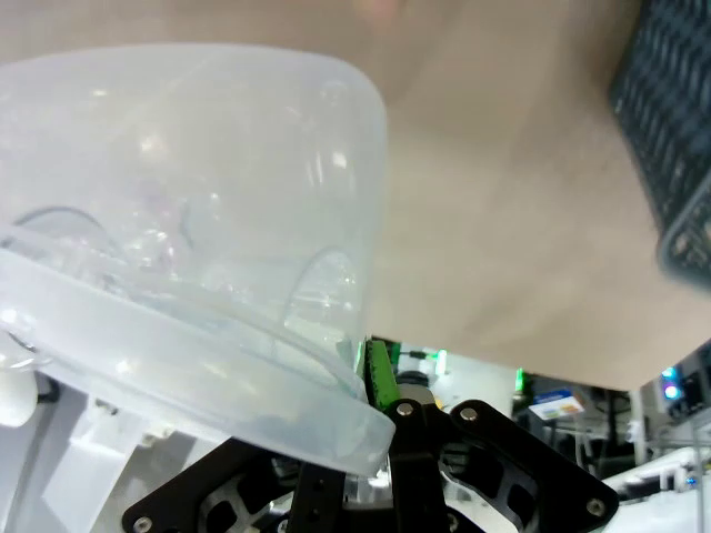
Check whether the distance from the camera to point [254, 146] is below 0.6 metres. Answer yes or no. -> Yes.
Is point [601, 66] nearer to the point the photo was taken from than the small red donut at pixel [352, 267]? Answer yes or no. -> Small red donut not visible.
